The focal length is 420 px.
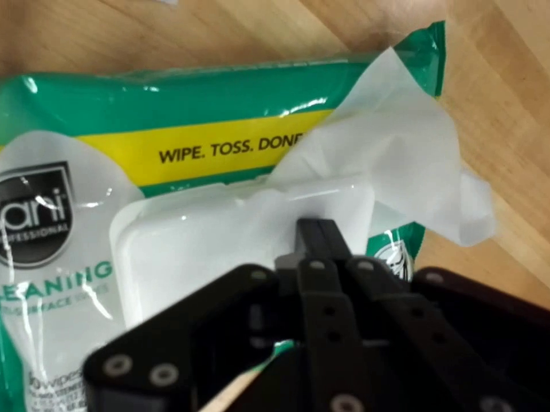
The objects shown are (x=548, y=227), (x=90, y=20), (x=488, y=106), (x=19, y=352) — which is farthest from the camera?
(x=548, y=227)

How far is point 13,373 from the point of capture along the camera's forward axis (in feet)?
0.531

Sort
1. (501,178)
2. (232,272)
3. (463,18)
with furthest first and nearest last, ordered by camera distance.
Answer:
(501,178), (463,18), (232,272)

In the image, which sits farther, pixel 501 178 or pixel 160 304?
pixel 501 178

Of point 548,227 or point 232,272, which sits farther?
point 548,227

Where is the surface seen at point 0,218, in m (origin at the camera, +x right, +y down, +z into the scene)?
(-0.090, 0.004, 0.131)

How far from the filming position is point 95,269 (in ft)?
0.477

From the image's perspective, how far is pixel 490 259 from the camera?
0.324 m

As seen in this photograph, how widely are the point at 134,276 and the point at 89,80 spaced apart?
7.1cm

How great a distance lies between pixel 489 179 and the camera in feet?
0.981

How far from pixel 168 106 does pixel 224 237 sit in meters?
0.053

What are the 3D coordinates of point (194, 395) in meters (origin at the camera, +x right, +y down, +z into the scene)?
(-0.017, 0.040, 0.088)

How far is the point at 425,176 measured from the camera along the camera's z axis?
192 mm

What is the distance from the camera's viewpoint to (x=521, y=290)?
352mm

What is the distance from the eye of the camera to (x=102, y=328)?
0.150 metres

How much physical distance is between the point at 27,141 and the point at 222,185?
0.230 feet

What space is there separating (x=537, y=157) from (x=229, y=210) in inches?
10.08

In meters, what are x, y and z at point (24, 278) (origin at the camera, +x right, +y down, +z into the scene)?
(-0.085, 0.025, 0.137)

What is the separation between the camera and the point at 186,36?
19.1 centimetres

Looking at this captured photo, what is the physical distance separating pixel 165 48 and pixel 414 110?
0.115 m

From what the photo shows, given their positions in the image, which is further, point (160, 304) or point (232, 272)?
point (160, 304)

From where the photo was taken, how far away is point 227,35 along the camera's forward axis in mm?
199
